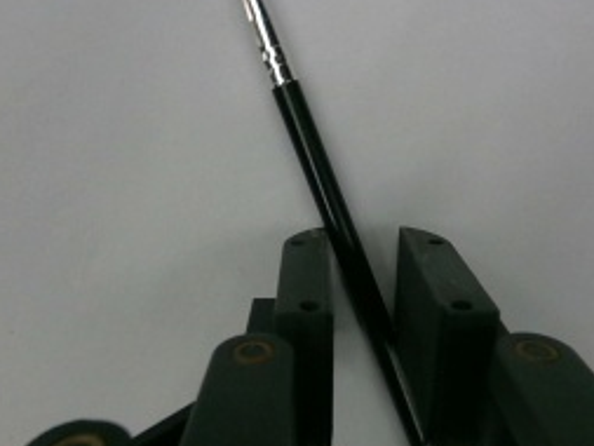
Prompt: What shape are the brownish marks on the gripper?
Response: They are round, like rings.

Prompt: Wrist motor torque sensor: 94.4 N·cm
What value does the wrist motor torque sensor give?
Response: 94.4 N·cm

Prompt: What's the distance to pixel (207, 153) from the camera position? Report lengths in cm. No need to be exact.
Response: Around 11 centimeters

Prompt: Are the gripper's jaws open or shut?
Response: The jaws are open, with a gap between them.

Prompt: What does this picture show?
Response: A thin black stick with a silvery metal part near one end lies on a pale surface, with the dark jaws of a gripper on either side of it.

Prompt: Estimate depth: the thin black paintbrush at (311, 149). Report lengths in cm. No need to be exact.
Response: Around 11 centimeters

